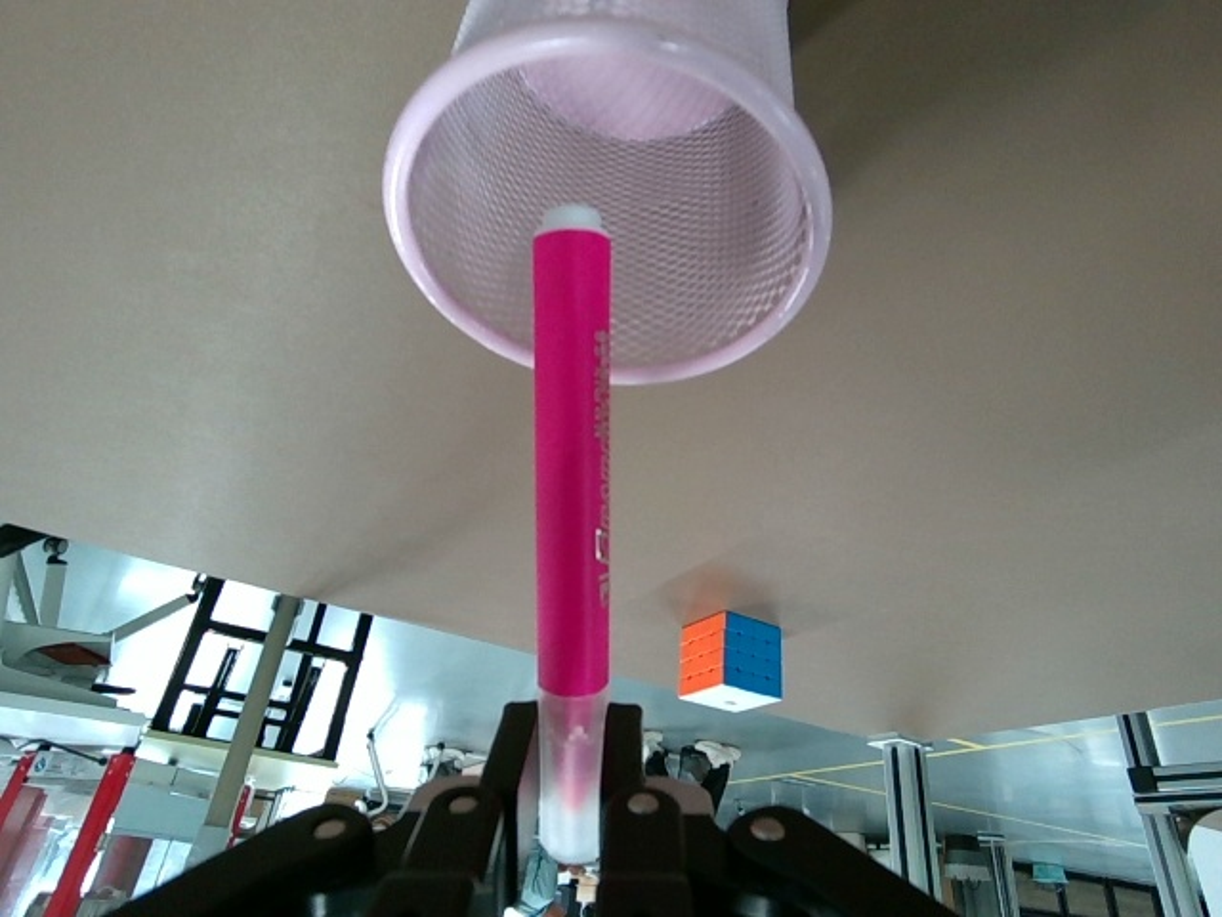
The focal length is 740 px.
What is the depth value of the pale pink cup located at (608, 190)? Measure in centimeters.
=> The pale pink cup located at (608, 190) sits about 21.1 cm away.
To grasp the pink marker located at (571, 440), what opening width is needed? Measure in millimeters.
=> Best guess: 14 mm.
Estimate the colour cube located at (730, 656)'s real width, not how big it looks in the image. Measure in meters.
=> I'd say 0.081 m.
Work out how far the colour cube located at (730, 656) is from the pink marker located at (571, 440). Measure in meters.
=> About 0.459 m.
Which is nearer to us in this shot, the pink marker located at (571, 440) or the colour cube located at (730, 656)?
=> The pink marker is closest.
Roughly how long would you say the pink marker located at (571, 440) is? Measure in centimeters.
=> Estimated 12.6 cm.
